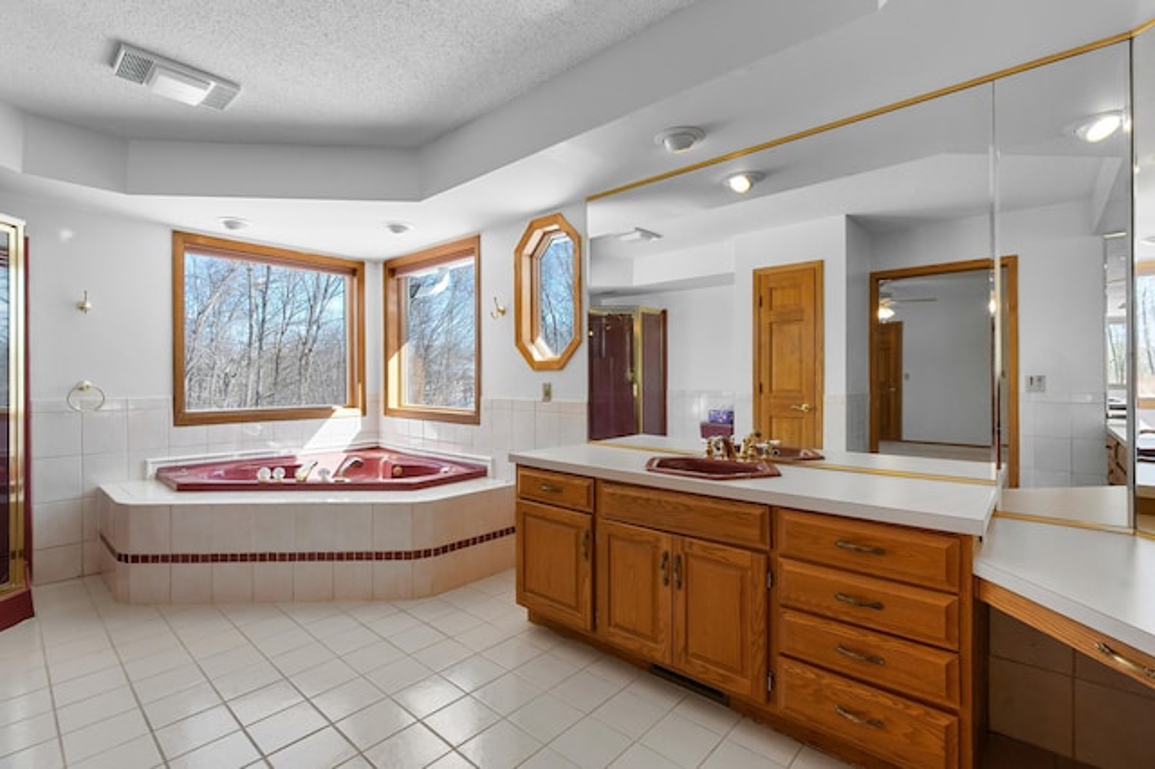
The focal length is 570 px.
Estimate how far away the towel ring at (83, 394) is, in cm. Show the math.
Opposite edges: (65, 397), (106, 396)
Real size ~ 22.7 cm
Size in the image = sqrt((106 - 65)**2 + (397 - 396)**2) = 41 px
Distance = focal length * real size / size in the image = 570 * 22.7 / 41 = 315.6 cm
